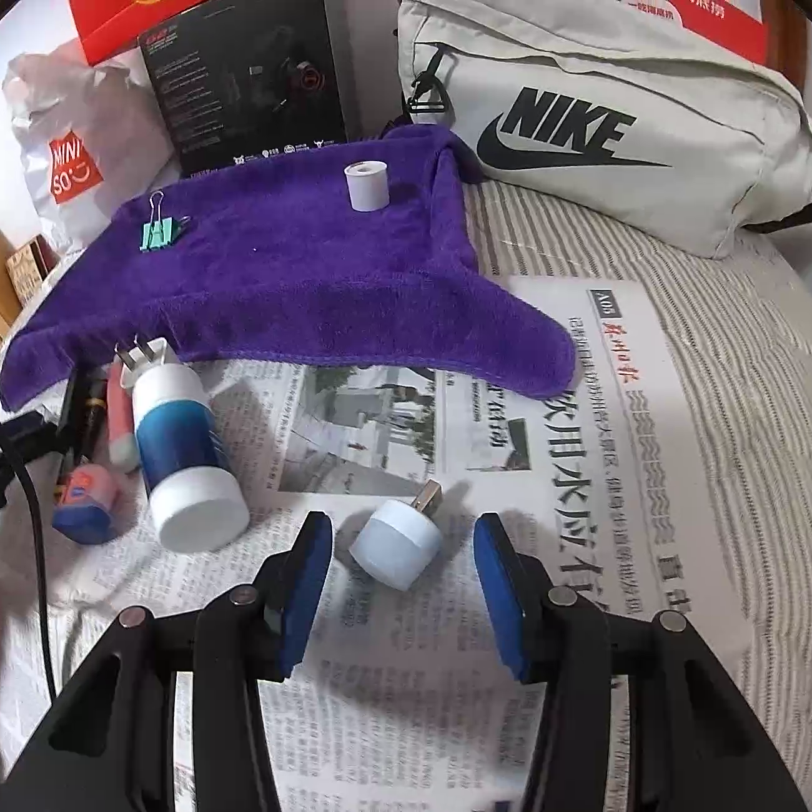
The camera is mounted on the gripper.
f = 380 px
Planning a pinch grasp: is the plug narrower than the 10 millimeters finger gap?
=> No
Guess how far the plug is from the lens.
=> From the viewpoint of this photo, the plug is 108 millimeters away.
